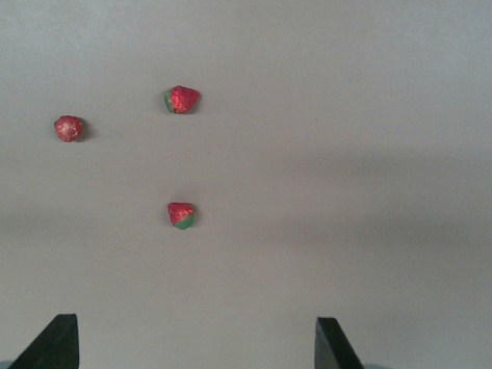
Does one of the strawberries measure wider than 1 centimeter across?
A. Yes
B. No
-> A.
Depth estimate for the strawberries, please.
A. 48 centimeters
B. 24 centimeters
-> A.
